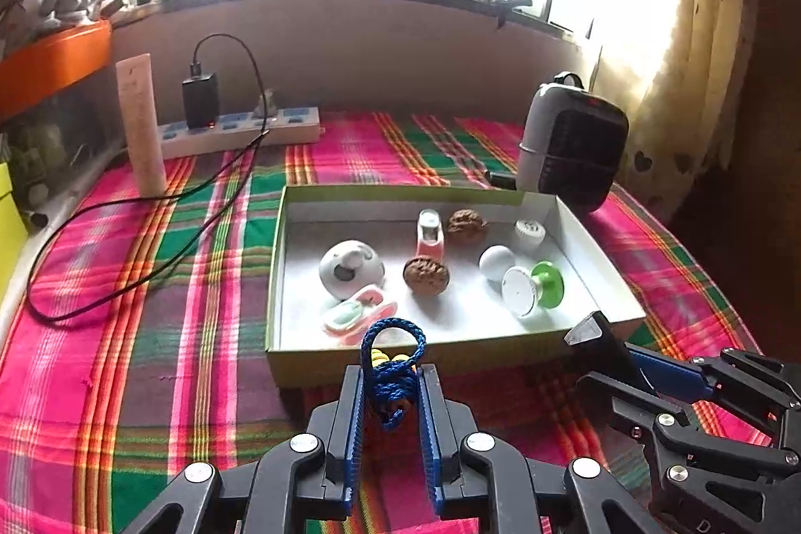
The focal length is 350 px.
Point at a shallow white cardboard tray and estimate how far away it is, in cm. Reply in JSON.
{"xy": [446, 349], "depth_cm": 16.4}
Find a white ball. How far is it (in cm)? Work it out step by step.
Pixel: (497, 262)
Endpoints: (484, 276), (508, 248)
Size in the image = sqrt((508 - 484)^2 + (276 - 248)^2) = 37 px
Actual size ≈ 2.6 cm
Distance from the camera = focal length * actual size / size in the image = 350 * 2.6 / 37 = 24.6 cm
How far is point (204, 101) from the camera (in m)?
0.336
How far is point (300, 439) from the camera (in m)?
0.078
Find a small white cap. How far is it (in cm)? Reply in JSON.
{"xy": [529, 233], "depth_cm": 26.4}
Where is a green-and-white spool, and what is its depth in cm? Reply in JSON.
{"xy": [532, 291], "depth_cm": 20.2}
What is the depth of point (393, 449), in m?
0.157
